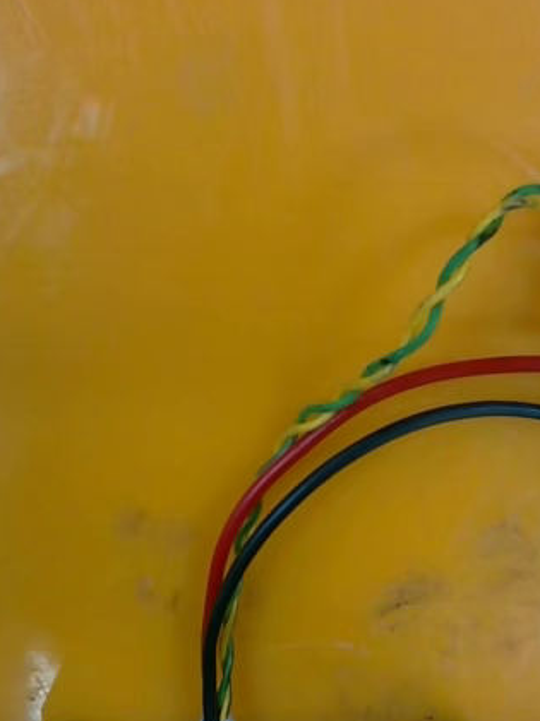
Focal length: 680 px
Q1. What's the distance from my viewpoint to point x=167, y=154?
A1. 8.1 centimeters.

Q2. What's the depth of point x=2, y=417 in this frame?
A2. The camera is 8.6 centimeters from point x=2, y=417.

Q3. Estimate the camera's range to point x=67, y=132.
A3. Around 8.0 centimeters.

Q4. Point x=167, y=154 is how far from point x=67, y=132?
A4. Around 1.2 centimeters, point to point.

Q5. For the log: distance between point x=436, y=120 and point x=40, y=384?
A5. approx 5.7 centimeters

Q6. Tell me how far into the scene point x=436, y=120 sits, measured from the camera.
A6. Roughly 8.0 centimeters from the viewpoint.

Q7. How far back from the lens is point x=40, y=384?
A7. Its depth is about 8.6 centimeters.

